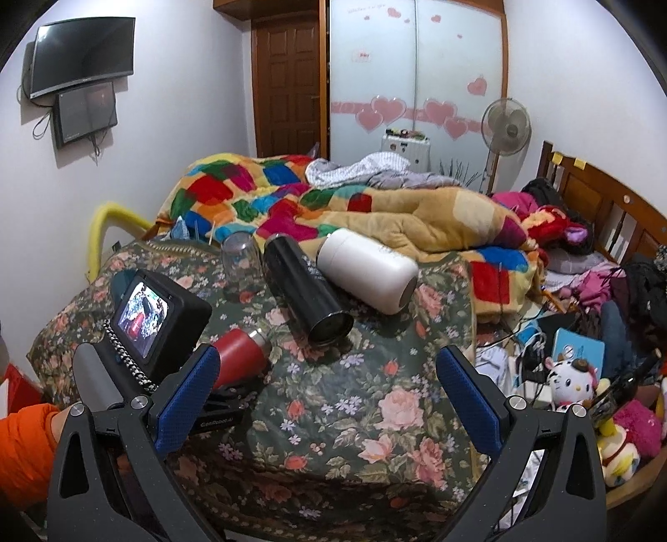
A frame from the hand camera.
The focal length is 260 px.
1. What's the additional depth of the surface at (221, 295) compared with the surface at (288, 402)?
roughly 13.7 centimeters
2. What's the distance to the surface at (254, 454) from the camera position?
roughly 21.7 centimeters
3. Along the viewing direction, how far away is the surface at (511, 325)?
roughly 55.0 centimeters
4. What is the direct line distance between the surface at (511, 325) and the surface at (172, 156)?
roughly 217.5 centimeters
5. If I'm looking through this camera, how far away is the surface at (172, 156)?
roughly 153.2 centimeters
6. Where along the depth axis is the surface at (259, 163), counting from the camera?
roughly 109.8 centimeters
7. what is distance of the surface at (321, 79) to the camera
roughly 165.3 centimeters
